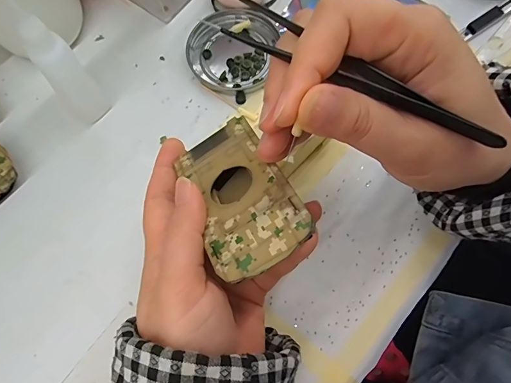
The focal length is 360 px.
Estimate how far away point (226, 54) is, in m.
0.301
